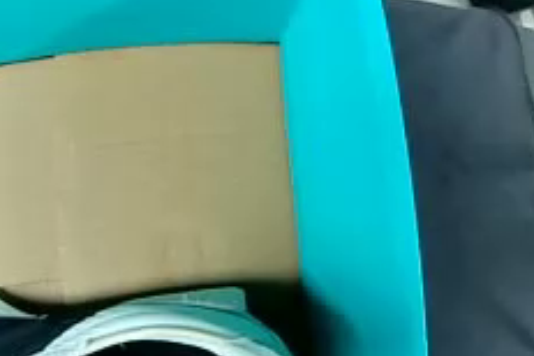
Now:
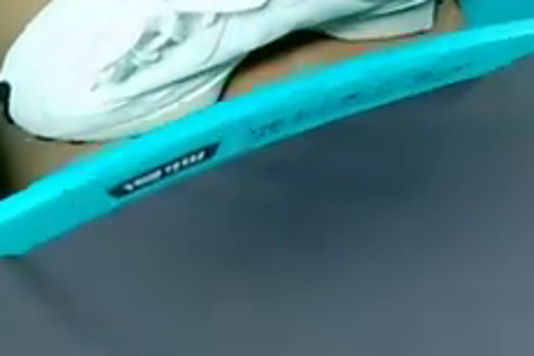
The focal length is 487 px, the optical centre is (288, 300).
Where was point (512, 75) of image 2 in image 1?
out of view
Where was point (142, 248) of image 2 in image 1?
out of view
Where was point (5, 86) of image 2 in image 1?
out of view
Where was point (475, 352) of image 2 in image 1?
out of view
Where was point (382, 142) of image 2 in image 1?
out of view
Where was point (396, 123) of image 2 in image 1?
out of view
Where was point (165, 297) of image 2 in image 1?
out of view
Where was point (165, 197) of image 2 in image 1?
out of view
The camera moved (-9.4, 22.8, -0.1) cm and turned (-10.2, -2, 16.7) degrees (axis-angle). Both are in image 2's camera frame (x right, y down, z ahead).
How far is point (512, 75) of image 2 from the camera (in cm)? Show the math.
In image 1: out of view, so can't triangulate
Depth ≈ 33.2 cm
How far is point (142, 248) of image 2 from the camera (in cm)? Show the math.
In image 1: out of view, so can't triangulate
Depth ≈ 29.1 cm
